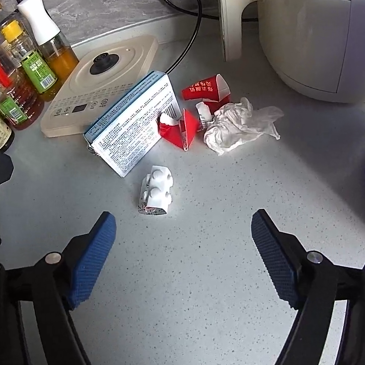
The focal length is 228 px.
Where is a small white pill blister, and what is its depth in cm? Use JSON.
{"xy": [156, 191], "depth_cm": 19.3}
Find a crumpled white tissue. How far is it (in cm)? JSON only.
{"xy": [236, 124], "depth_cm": 22.9}
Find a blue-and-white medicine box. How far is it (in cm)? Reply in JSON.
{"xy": [133, 124], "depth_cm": 21.9}
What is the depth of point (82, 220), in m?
0.22
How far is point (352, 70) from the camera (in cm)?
17.5
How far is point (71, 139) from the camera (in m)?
0.31
